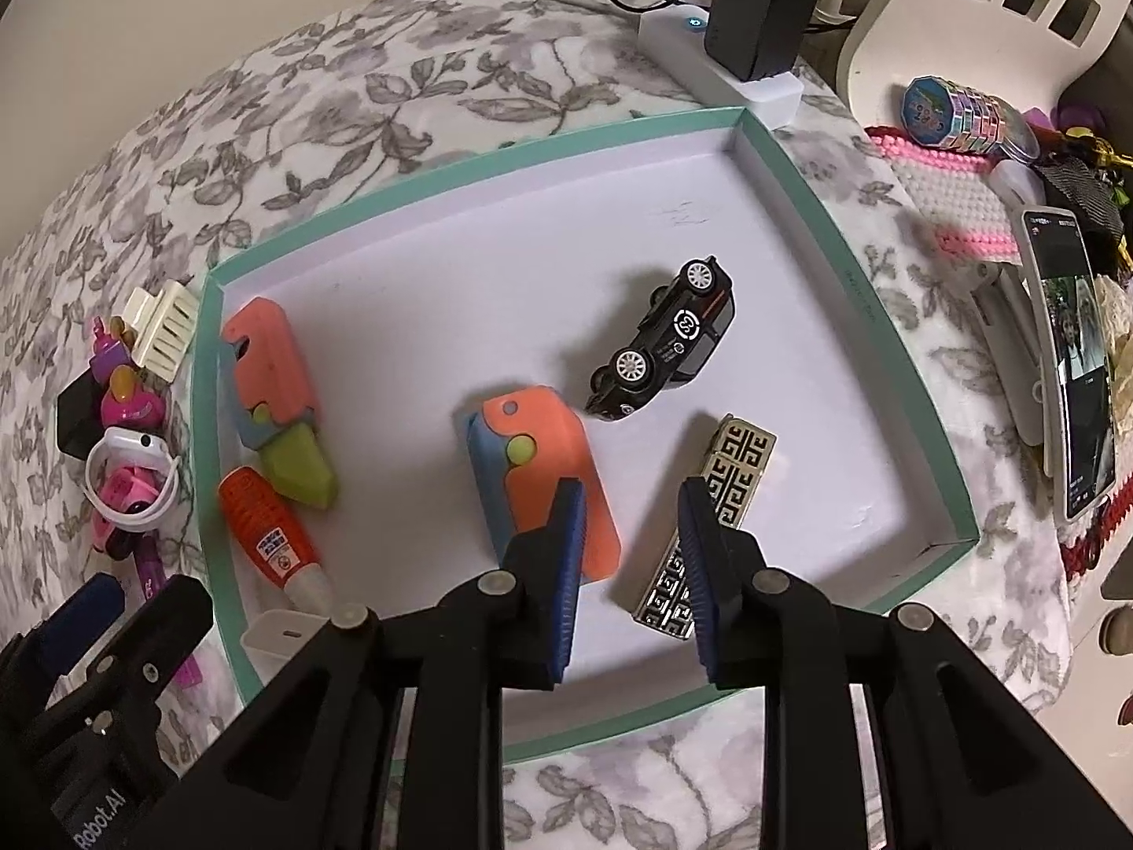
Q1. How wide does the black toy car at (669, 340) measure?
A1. 2.7 cm

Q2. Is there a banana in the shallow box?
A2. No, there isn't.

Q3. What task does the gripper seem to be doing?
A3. It seems to be reaching in to pick up or sort small items in a shallow box.

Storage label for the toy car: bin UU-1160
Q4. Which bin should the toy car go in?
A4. Bin UU-1160

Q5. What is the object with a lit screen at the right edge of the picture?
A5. It is a smartphone.

